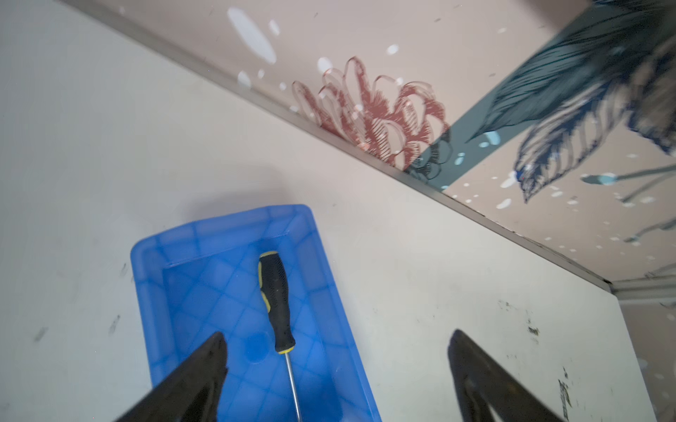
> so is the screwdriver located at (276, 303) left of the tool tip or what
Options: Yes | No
Yes
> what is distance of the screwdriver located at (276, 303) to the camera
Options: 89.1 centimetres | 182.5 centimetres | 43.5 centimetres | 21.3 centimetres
21.3 centimetres
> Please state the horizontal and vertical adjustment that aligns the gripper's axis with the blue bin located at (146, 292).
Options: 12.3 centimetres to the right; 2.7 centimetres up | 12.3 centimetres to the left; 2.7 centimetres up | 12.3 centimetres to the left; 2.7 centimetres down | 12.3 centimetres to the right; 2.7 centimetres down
12.3 centimetres to the left; 2.7 centimetres down
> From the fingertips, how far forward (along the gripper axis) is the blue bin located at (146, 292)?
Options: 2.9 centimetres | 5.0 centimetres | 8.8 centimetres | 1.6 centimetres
5.0 centimetres
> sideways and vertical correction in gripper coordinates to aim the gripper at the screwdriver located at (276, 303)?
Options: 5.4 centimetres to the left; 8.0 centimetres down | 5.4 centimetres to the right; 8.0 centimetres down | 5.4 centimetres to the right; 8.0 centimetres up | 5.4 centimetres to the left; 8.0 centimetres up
5.4 centimetres to the left; 8.0 centimetres down
